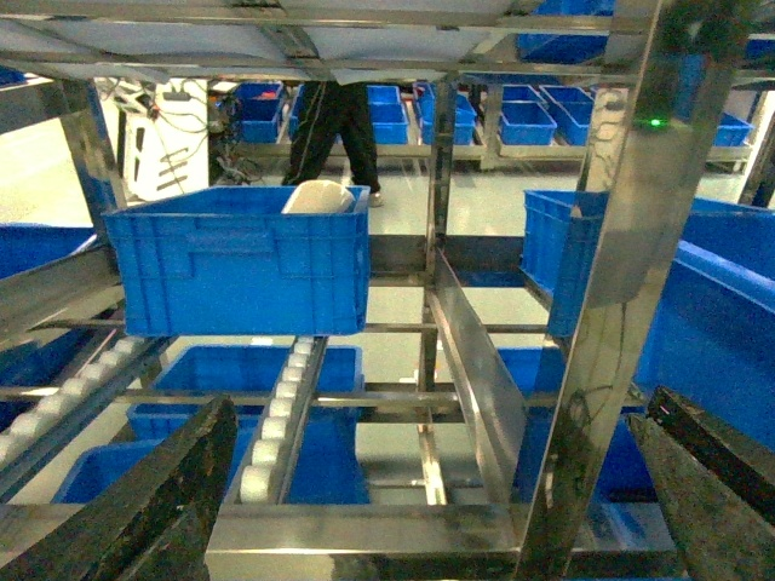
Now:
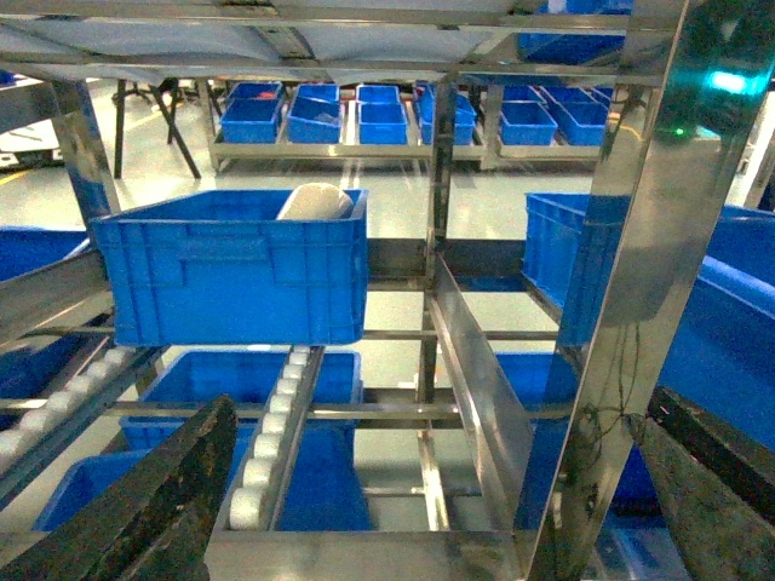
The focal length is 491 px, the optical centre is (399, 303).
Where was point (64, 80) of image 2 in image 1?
[74, 79]
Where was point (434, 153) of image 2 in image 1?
[434, 152]
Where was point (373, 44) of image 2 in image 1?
[376, 44]
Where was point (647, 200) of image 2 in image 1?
[626, 186]
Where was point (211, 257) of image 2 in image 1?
[218, 250]
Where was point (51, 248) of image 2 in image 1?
[57, 245]
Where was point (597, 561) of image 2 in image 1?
[588, 533]
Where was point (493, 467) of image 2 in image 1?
[491, 451]
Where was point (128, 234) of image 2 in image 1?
[139, 227]
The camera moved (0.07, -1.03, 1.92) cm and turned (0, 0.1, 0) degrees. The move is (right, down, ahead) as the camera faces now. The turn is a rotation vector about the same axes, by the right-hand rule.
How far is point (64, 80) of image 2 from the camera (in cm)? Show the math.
Match in image 1: (74, 79)
Lens distortion: small
Corrected for the turn = (74, 79) rotated by (0, -0.1, 0) degrees = (73, 79)
Disparity in x = 73 − 64 = 9 px, too small to triangulate
Depth by eye ≈ 80.0 cm
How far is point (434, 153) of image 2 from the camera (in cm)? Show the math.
Match in image 1: (434, 152)
Lens distortion: small
Corrected for the turn = (434, 152) rotated by (0, -0.1, 0) degrees = (433, 152)
Disparity in x = 433 − 434 = -1 px, too small to triangulate
Depth by eye ≈ 90.1 cm
